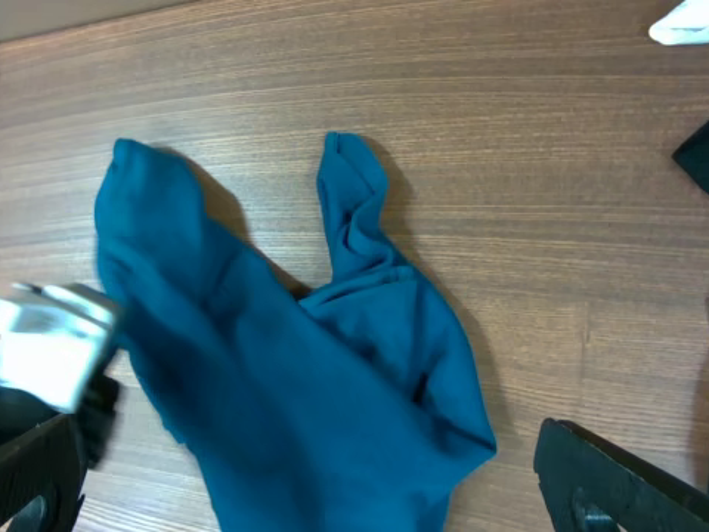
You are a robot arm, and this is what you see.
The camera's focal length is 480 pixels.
* **the blue cloth at (313, 392) separation from fingertips:** 29.8 centimeters
